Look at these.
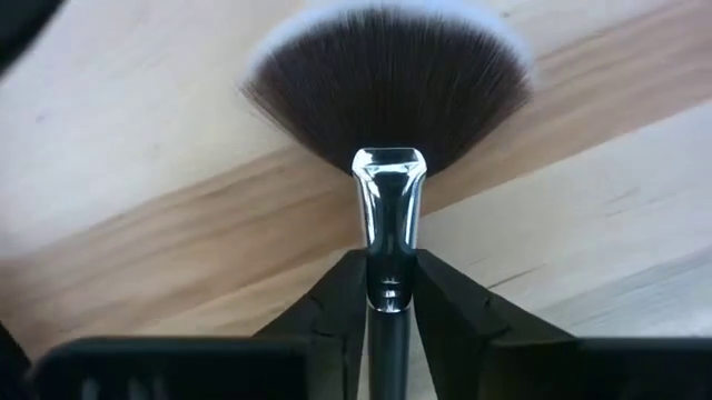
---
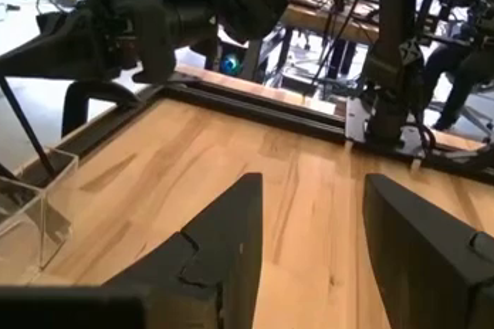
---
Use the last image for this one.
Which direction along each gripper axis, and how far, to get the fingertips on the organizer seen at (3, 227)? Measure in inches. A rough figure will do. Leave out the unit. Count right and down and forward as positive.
[-9, 7, 9]
